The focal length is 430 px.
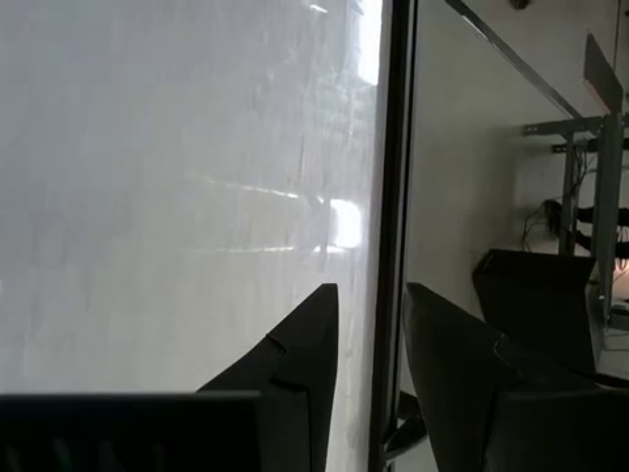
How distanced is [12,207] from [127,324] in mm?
82

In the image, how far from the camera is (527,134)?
270.7 centimetres

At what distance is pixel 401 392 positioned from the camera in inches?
16.85

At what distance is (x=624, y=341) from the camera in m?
2.45

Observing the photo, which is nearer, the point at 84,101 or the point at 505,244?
the point at 84,101

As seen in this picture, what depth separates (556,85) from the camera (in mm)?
3039

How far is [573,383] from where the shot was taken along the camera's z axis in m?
0.06

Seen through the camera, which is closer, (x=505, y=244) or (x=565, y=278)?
(x=565, y=278)

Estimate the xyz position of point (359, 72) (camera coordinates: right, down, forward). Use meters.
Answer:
(0.039, -0.139, 0.362)

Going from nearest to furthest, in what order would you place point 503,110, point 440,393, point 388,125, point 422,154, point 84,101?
1. point 440,393
2. point 84,101
3. point 388,125
4. point 422,154
5. point 503,110

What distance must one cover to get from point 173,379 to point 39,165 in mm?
139

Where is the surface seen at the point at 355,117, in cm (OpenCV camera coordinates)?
(3.5, -10.1, 36.1)

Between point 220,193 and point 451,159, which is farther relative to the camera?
point 451,159

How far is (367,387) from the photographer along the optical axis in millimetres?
394

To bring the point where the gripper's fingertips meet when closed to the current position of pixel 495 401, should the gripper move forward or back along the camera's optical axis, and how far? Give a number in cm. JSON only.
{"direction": "back", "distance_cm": 4.8}

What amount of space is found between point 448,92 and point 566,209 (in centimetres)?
124.3

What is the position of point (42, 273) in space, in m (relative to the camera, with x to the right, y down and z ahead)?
(-0.131, 0.018, 0.214)

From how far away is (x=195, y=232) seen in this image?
26.7 centimetres

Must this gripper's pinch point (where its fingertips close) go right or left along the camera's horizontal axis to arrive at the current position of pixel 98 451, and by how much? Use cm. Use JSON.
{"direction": "left", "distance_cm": 3.5}

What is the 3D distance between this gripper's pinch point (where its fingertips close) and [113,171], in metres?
0.18

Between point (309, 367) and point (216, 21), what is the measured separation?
0.26m

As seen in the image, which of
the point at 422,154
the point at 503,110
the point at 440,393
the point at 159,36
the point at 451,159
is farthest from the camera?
the point at 503,110

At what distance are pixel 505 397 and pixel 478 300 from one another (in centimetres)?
249.0

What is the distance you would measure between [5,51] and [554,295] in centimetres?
226.8

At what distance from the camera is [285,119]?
1.017ft

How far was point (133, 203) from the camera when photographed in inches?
9.47

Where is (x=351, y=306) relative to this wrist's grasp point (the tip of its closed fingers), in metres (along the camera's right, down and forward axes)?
(0.016, 0.043, 0.263)
